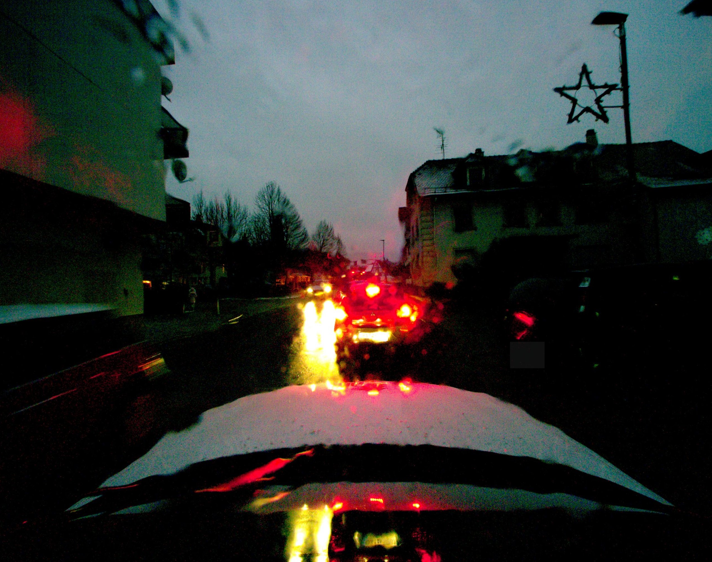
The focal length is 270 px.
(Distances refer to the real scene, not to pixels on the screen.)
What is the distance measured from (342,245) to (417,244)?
32456mm

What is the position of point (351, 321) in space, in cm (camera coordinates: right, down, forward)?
(-9, 79, 532)

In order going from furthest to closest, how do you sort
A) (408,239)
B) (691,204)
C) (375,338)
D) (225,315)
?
(408,239)
(691,204)
(225,315)
(375,338)

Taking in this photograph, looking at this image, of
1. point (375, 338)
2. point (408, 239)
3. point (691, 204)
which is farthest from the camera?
point (408, 239)

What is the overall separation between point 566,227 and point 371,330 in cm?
1718

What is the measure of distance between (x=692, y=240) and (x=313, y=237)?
145 feet

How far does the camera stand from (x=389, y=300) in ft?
17.6

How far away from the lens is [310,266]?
124 feet

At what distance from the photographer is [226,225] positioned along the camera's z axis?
1325 centimetres

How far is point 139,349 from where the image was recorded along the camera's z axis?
8.87ft

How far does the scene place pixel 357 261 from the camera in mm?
71185

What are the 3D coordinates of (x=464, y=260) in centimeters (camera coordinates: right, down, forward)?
(686, -126, 1697)

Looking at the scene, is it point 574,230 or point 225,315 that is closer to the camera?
point 225,315

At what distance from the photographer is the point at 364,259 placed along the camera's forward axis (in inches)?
2521

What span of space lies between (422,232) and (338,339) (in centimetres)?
1369

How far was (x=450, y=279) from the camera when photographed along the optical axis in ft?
55.2

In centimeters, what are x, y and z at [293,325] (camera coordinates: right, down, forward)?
(-208, 148, 913)

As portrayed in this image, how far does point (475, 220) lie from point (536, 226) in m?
3.67

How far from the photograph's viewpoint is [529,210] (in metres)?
16.4

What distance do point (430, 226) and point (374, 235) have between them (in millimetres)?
12553

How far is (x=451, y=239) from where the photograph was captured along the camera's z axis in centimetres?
1685

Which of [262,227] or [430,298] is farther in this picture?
[262,227]

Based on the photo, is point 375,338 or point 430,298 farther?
point 430,298
